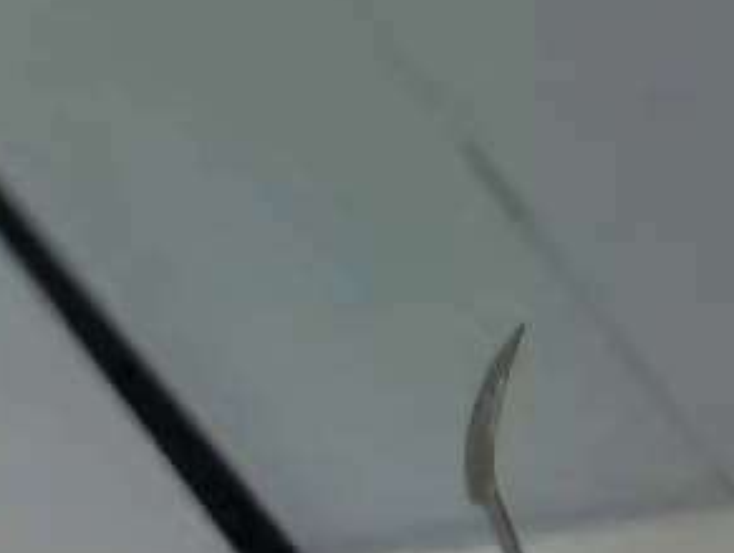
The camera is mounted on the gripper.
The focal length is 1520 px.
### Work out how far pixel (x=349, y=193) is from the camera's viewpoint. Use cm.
70.0

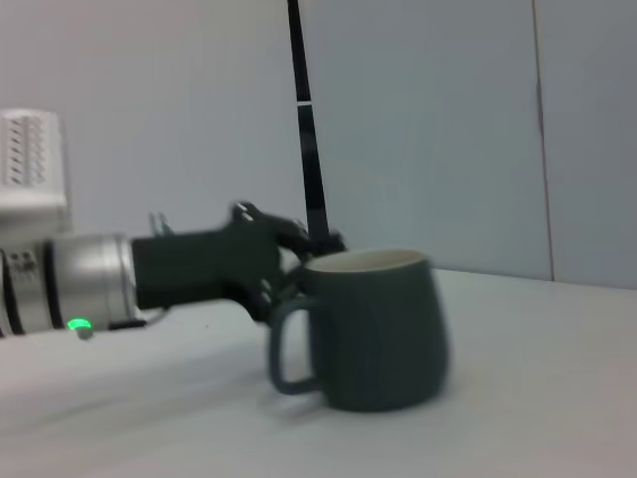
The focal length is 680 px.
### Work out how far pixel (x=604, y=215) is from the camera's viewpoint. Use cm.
62.4

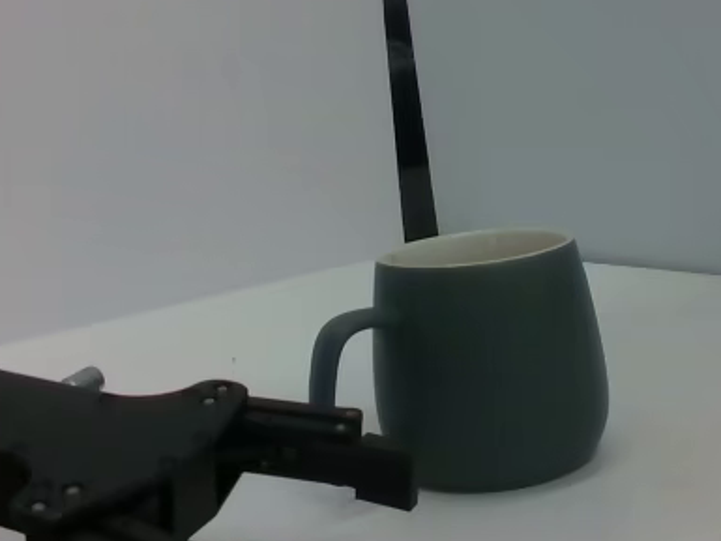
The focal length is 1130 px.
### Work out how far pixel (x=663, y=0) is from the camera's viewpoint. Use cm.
70.8

